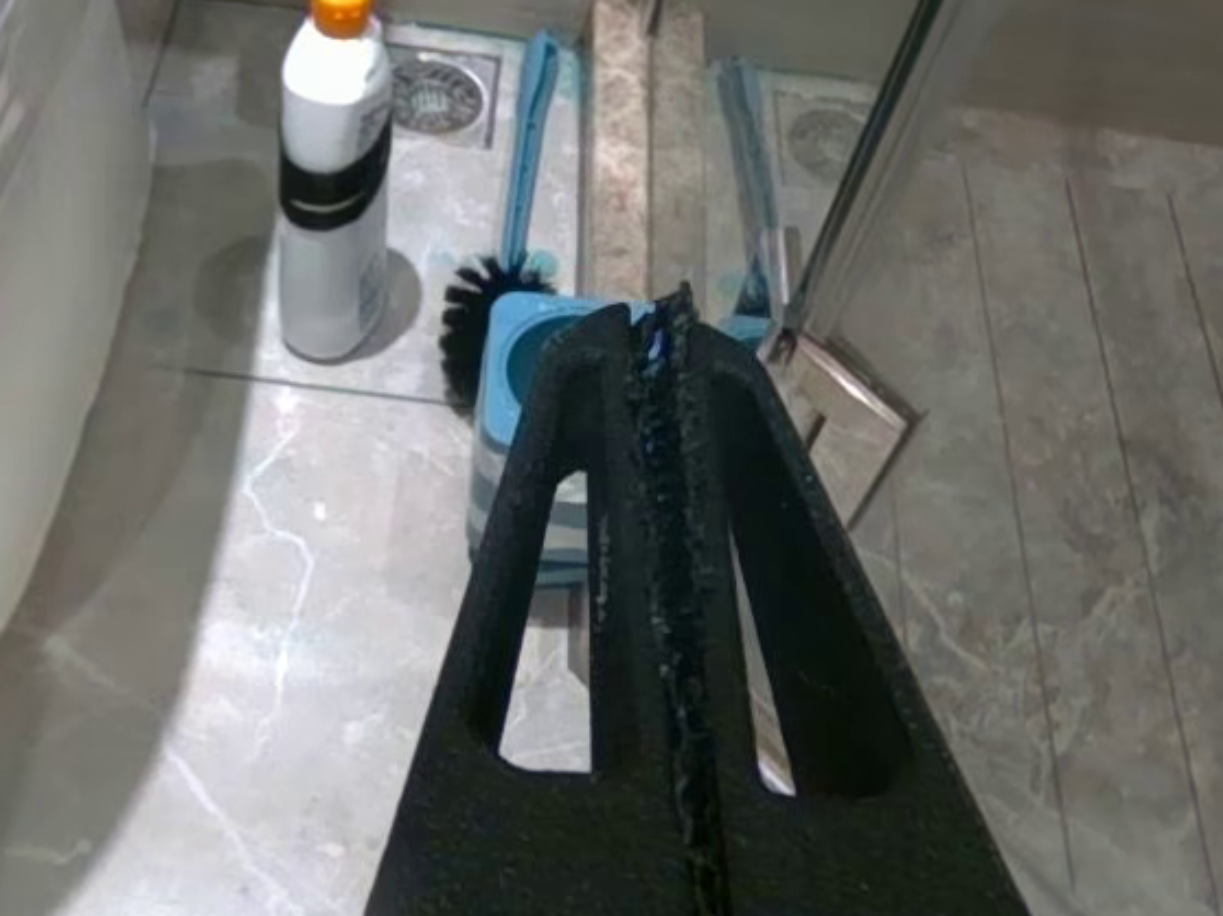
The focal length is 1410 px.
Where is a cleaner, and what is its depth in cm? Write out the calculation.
Position in the image: (334, 174)
Endpoints: (279, 159), (388, 164)
Span in the image = sqrt((388 - 279)^2 + (164 - 159)^2) = 109 px
True span ≈ 6.3 cm
Distance = focal length * true span / span in the image = 1410 * 6.3 / 109 = 81.5 cm
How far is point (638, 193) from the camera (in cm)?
97.0
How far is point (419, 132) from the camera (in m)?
1.031
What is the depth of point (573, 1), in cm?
106.3
